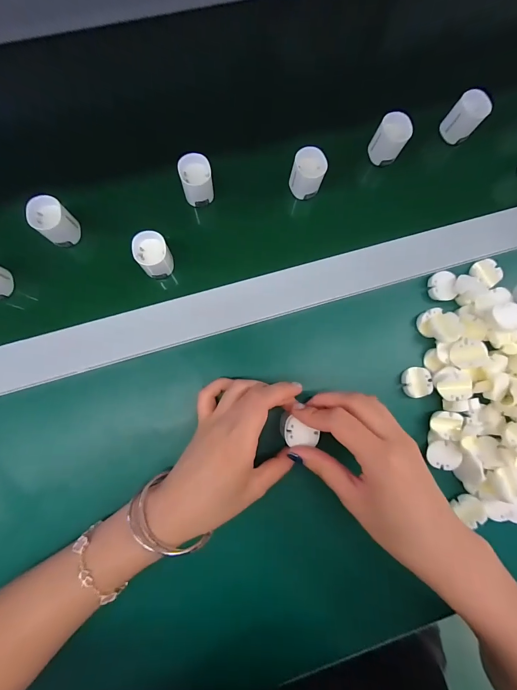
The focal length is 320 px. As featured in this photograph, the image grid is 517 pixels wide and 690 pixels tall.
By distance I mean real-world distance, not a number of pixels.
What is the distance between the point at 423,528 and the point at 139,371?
0.243 meters

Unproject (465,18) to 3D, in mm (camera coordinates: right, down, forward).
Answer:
(490, -775, 763)

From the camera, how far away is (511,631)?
20.0 centimetres

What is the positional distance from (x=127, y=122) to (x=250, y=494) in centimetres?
66.8

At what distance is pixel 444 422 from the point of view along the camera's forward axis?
0.284 m

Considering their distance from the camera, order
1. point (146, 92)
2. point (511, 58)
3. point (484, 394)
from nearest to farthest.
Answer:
point (484, 394)
point (146, 92)
point (511, 58)

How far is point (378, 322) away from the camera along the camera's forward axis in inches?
12.25

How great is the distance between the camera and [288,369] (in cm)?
32.5

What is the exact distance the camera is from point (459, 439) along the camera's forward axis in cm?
27.5

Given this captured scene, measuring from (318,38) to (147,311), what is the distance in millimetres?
1096

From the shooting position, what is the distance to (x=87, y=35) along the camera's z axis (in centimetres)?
48.9

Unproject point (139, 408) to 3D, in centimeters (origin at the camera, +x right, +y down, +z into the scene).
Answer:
(-10.5, 5.6, 28.5)

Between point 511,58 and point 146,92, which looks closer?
point 146,92

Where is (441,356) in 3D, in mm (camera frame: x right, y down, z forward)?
(167, 11, 292)

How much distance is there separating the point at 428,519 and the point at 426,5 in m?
1.165

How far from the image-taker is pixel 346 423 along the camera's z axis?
0.712 feet

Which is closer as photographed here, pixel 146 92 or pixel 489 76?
pixel 146 92

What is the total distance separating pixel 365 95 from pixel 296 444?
112.3cm

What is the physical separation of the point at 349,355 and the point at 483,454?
14.4 centimetres

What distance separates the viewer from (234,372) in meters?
0.317

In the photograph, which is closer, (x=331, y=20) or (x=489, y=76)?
(x=489, y=76)

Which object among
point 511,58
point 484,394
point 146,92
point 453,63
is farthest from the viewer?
point 453,63

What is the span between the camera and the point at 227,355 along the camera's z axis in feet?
1.038
